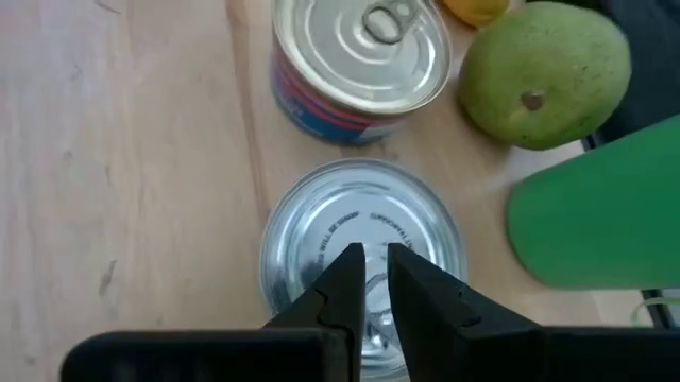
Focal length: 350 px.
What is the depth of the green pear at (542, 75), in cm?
17.0
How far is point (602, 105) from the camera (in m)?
0.166
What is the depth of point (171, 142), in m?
0.156
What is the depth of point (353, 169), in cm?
14.0
